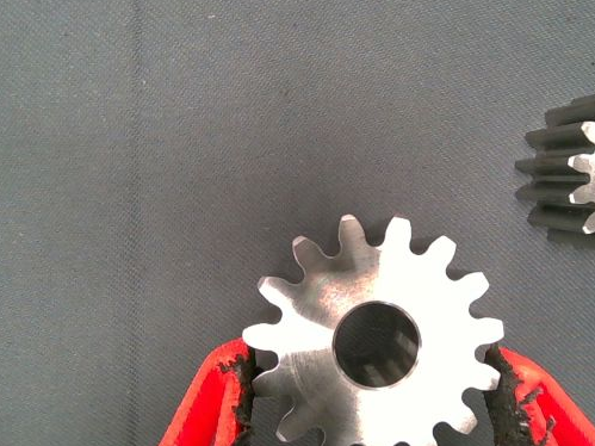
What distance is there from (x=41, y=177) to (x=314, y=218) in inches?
2.86

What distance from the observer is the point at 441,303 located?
8.2 centimetres

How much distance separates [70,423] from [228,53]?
0.366ft

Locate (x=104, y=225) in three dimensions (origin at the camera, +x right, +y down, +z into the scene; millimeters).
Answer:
(-51, 1, 127)

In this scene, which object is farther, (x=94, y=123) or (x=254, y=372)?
(x=94, y=123)

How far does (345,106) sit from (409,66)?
0.021m

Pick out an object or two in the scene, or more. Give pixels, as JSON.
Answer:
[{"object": "larger gear", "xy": [375, 342]}]

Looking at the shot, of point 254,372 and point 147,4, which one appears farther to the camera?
point 147,4

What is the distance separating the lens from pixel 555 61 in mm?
128

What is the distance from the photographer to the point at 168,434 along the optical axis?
68mm

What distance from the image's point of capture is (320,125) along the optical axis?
127 mm

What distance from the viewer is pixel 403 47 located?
12.6 cm

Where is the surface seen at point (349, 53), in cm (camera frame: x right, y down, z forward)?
(1.4, -4.5, 12.5)

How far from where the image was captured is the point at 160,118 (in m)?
0.125

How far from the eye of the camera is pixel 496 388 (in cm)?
8.0

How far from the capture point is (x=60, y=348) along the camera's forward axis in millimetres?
130

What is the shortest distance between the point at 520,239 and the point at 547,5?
0.213 ft
